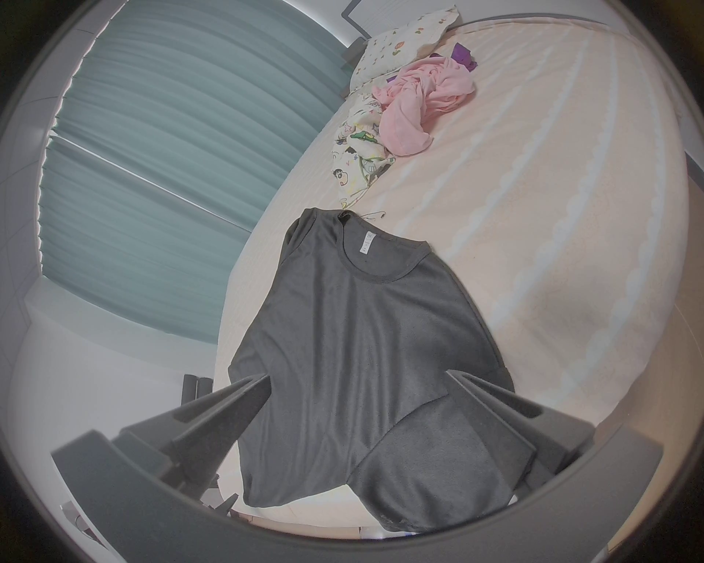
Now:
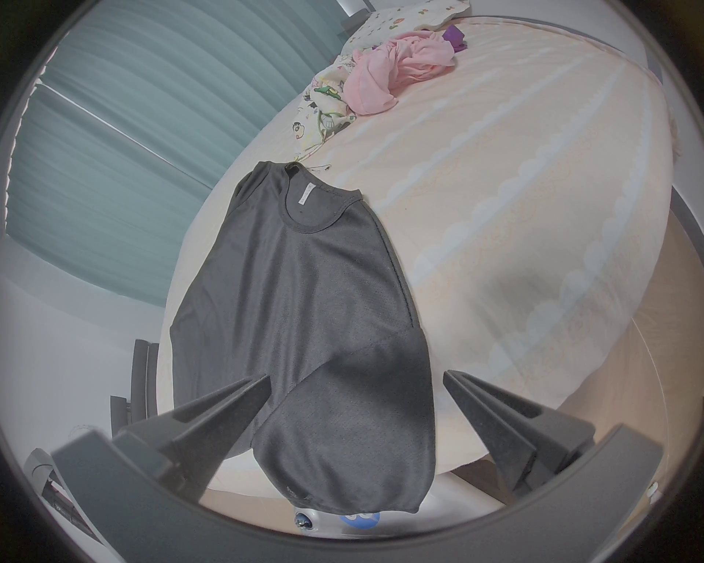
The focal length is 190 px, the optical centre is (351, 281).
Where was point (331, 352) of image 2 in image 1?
[426, 394]
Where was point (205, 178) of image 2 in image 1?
[243, 221]
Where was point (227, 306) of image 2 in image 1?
[299, 352]
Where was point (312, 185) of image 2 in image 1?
[372, 234]
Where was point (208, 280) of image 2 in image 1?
[271, 325]
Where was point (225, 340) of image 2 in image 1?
[302, 385]
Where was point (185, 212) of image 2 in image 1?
[227, 253]
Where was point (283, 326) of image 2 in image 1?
[371, 373]
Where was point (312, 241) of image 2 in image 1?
[386, 291]
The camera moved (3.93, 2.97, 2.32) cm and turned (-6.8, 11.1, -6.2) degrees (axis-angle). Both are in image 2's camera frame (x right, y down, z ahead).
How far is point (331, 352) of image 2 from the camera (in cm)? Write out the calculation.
Match in image 1: (426, 394)
Lens distortion: too large to triangulate
Estimated depth ≈ 13.4 cm
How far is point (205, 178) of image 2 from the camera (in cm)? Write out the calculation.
Match in image 1: (243, 221)
Lens distortion: too large to triangulate
Estimated depth ≈ 115.0 cm
